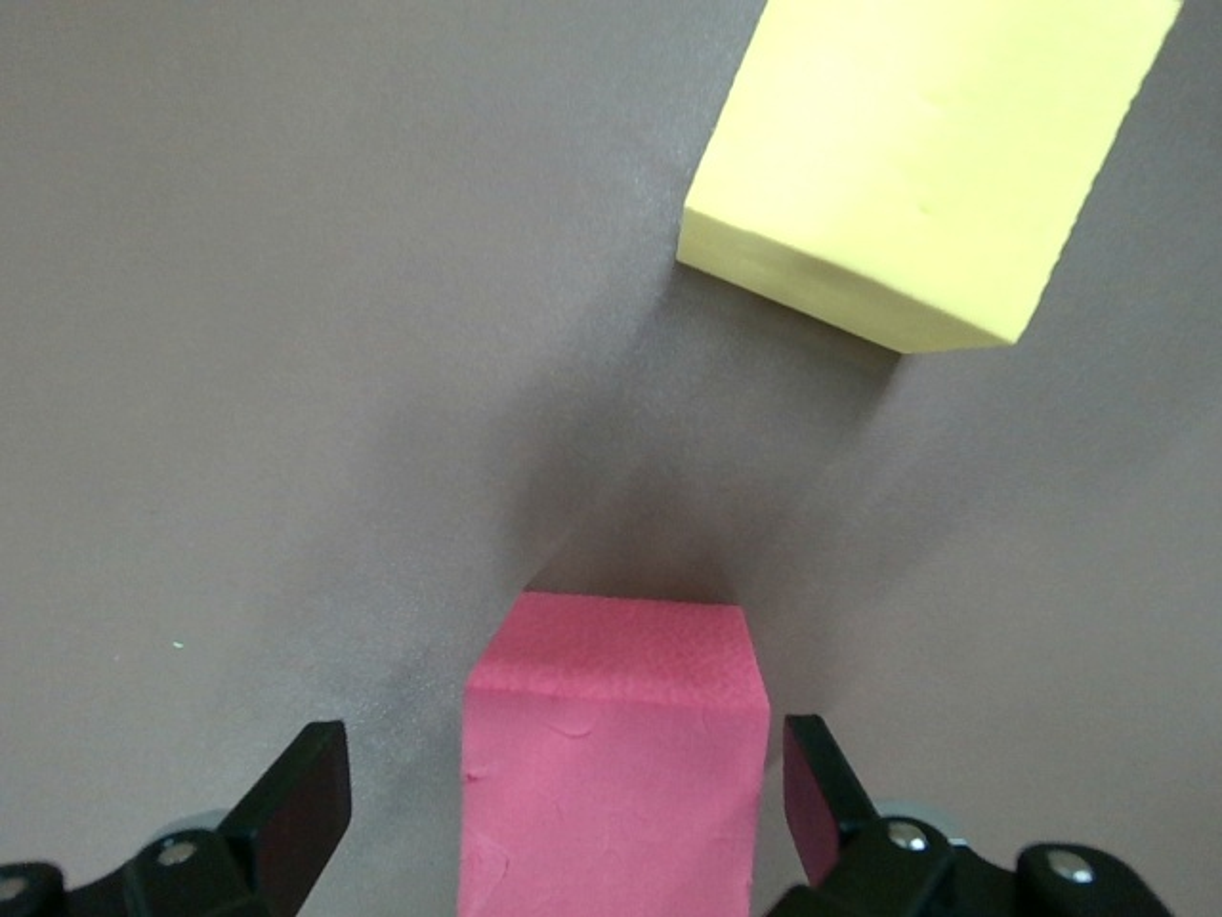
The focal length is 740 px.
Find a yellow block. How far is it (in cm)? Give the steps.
Position in the image: (938, 153)
Endpoints: (744, 53), (1086, 197)
Size in the image = √((1086 − 744)² + (197 − 53)²) = 371 px
Real size ≈ 6.1 cm
Distance = focal length × real size / size in the image = 740 × 6.1 / 371 = 12.2 cm
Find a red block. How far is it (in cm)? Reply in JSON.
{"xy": [613, 755], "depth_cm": 14.3}
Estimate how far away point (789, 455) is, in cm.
18.9
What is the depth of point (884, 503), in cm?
18.9
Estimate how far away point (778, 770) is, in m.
0.200
